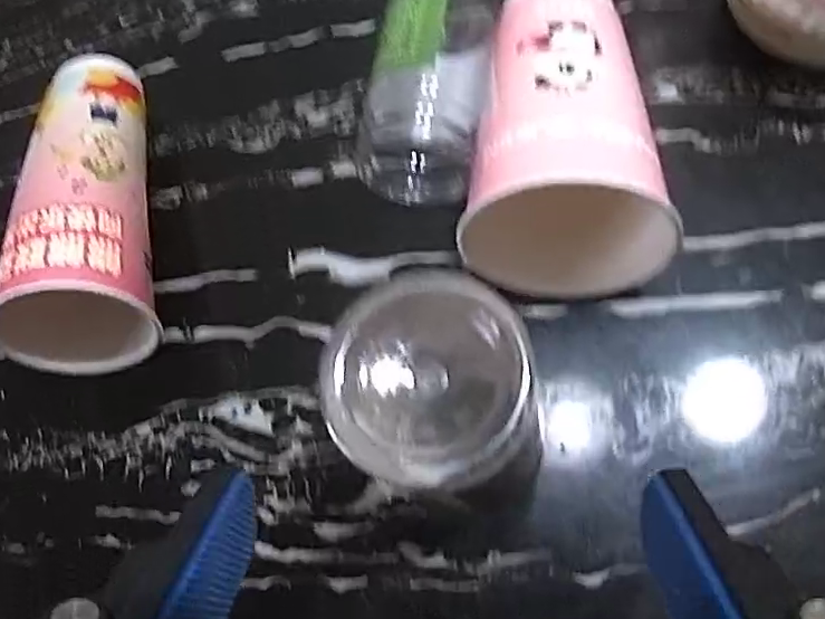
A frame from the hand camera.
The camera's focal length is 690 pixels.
**Width of the pink panda cup please. A rough figure will do. Don't use digits.**
Seven centimetres.

**I need to know which is nearer the camera, the green label or the pink panda cup.**
The pink panda cup.

